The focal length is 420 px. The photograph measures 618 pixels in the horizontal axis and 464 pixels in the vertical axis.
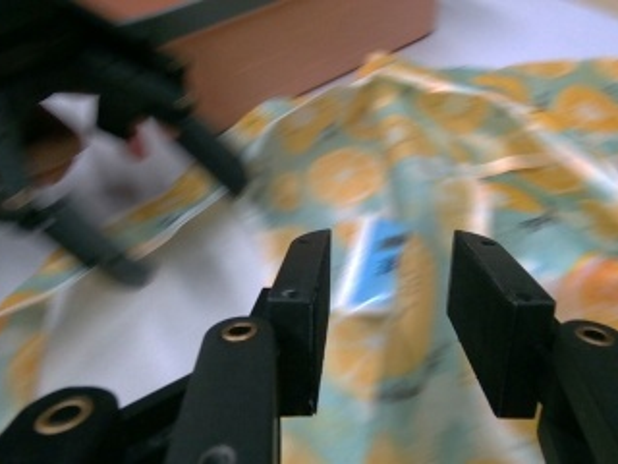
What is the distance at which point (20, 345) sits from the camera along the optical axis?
8.70 inches

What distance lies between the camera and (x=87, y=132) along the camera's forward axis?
32.6 cm

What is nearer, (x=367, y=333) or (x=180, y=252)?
(x=367, y=333)

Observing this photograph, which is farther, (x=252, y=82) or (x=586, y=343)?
(x=252, y=82)

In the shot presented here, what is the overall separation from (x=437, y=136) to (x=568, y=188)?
0.080 metres

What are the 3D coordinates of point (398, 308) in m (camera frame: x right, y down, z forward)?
(0.042, 0.035, 0.191)

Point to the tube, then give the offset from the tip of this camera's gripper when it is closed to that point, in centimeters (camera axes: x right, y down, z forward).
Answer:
[379,254], offset (1.6, 0.5, 9.9)

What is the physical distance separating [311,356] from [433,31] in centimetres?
33.6

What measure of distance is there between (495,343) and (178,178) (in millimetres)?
237

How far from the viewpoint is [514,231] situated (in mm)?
205

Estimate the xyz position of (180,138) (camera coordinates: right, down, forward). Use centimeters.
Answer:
(-5.8, -4.3, 19.7)

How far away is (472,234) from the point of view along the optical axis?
0.093 meters

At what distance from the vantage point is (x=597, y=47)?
0.966 ft

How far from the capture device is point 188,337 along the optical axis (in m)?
0.205

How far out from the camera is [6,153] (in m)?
0.151

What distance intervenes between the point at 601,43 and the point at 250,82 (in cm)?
26.4

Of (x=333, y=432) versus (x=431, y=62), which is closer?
(x=333, y=432)

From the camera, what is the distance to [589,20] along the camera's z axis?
12.43 inches
